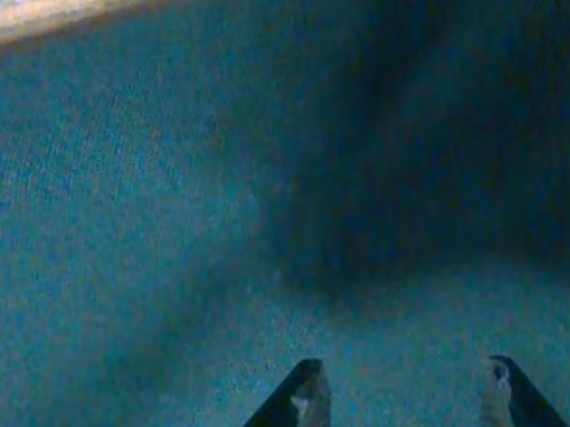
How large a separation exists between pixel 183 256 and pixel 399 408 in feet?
0.195

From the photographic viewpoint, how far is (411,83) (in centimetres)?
12.8

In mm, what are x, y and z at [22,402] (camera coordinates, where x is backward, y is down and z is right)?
(-165, 45, -61)

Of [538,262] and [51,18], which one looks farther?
[51,18]

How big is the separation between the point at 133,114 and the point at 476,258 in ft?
0.266

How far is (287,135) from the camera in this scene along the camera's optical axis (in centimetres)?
13.6

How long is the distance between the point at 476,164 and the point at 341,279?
0.039m

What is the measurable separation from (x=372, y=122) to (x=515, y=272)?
45mm

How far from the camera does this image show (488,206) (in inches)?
5.04

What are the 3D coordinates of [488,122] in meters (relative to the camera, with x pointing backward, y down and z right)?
(-0.125, -0.019, 0.042)

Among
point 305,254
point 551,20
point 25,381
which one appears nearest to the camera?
point 551,20

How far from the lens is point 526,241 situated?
5.01 inches

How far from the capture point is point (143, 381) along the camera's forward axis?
15.6cm

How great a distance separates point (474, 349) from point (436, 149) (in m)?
0.046

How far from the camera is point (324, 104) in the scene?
13.3 cm

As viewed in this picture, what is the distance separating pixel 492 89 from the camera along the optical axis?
123mm

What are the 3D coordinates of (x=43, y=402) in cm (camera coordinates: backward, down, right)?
(-16.4, 4.5, -5.6)

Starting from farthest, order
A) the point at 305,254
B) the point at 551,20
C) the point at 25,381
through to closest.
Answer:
the point at 25,381 > the point at 305,254 > the point at 551,20

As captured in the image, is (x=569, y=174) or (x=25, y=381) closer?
(x=569, y=174)

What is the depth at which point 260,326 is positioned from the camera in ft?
0.480

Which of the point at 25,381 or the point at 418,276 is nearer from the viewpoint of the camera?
the point at 418,276

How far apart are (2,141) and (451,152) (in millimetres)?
100

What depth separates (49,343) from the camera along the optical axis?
0.160m
